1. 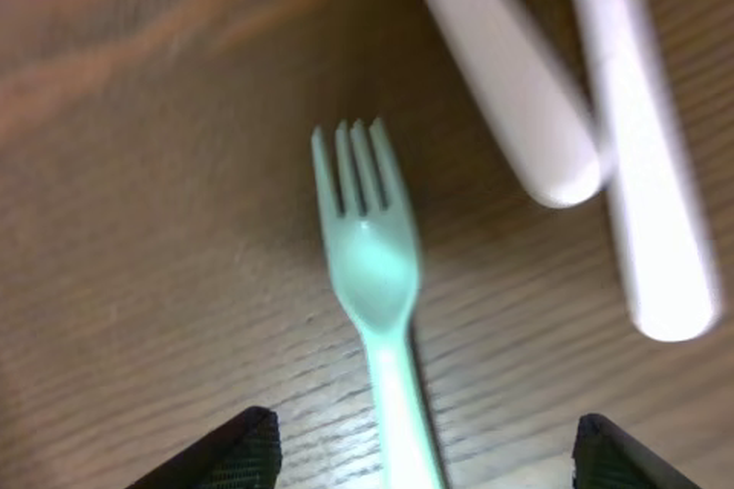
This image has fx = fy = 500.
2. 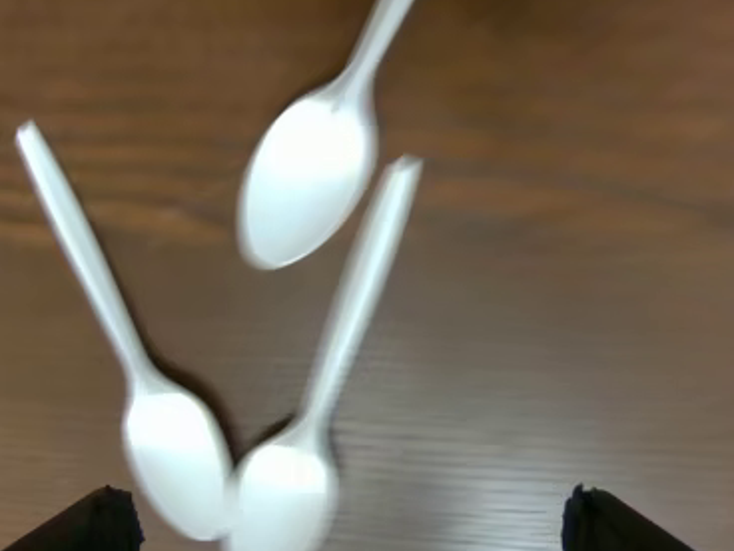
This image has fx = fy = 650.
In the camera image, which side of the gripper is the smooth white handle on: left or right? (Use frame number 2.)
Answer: left
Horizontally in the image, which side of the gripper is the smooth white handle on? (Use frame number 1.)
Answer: right
